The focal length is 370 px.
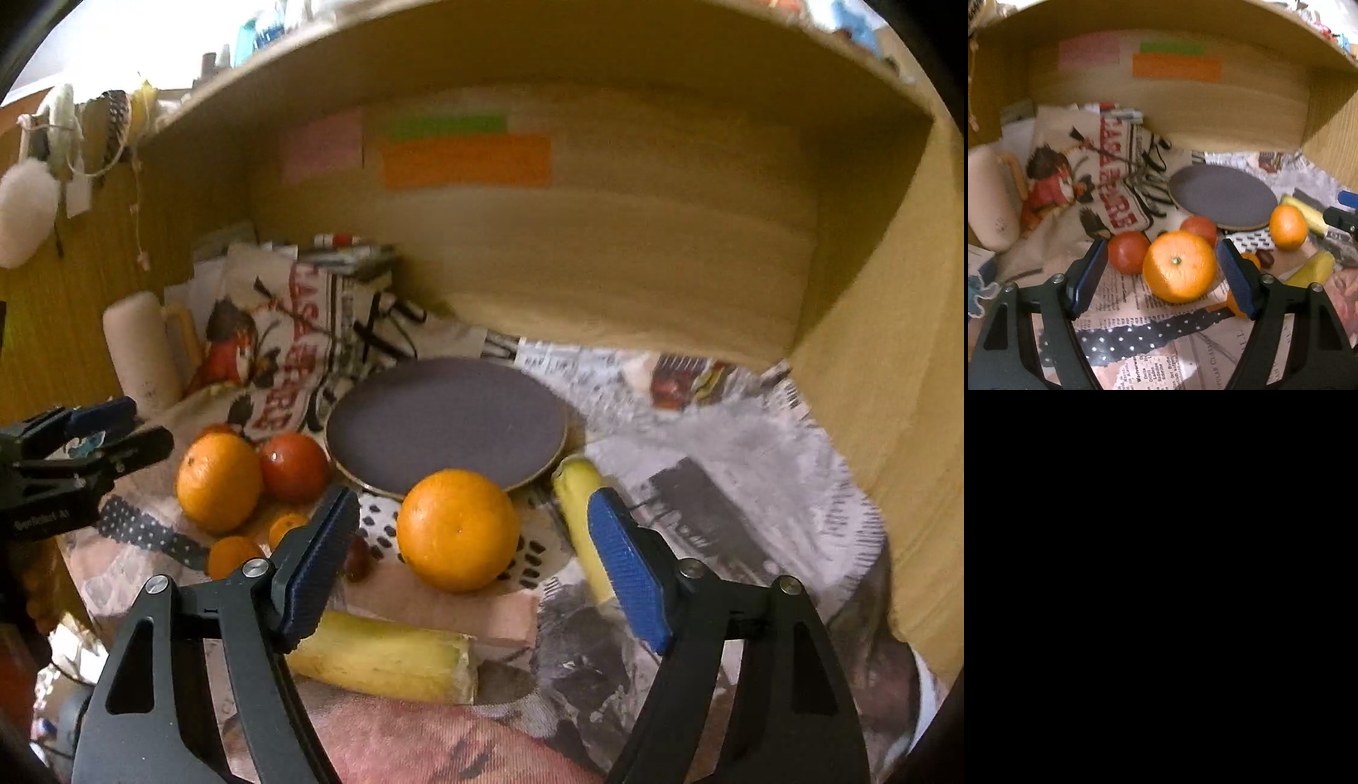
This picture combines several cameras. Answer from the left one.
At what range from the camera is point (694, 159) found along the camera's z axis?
10.74 inches

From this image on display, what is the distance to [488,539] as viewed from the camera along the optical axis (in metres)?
0.169

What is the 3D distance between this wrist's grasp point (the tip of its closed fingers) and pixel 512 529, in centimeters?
6.1

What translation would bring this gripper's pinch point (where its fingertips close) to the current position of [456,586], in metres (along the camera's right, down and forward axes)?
(-0.008, 0.056, 0.039)

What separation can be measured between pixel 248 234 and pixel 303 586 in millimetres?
606

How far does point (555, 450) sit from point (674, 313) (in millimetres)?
239

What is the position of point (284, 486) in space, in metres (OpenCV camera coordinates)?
(-0.127, 0.059, 0.225)

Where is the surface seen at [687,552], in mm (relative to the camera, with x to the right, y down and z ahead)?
(138, 98, 195)

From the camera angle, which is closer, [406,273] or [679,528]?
[679,528]

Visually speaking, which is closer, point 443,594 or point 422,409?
point 443,594

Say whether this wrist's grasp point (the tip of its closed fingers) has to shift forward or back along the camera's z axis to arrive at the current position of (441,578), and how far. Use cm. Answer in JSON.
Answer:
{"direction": "forward", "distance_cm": 3.7}

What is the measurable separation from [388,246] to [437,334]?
0.451 ft

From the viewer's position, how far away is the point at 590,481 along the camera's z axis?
22.0cm

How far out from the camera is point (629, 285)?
373 millimetres

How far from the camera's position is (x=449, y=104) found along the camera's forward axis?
0.326m

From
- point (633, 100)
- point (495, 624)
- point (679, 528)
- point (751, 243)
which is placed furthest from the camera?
point (751, 243)

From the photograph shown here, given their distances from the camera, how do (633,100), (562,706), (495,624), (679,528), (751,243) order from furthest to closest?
1. (751,243)
2. (633,100)
3. (679,528)
4. (495,624)
5. (562,706)

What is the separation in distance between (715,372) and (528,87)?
38.5 centimetres

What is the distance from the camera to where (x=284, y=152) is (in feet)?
1.342

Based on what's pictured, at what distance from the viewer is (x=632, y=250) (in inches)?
13.85

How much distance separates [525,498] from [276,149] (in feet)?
1.884

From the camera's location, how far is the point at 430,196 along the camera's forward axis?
1.295 ft

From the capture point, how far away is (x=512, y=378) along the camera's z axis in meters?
0.353

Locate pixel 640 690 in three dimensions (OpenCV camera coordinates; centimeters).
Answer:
(7.7, 13.3, 11.8)

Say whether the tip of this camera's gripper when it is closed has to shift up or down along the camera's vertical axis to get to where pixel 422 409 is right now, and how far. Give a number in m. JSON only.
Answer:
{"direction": "up", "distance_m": 0.028}

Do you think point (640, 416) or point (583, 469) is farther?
point (640, 416)

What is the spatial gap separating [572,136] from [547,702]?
45.5 cm
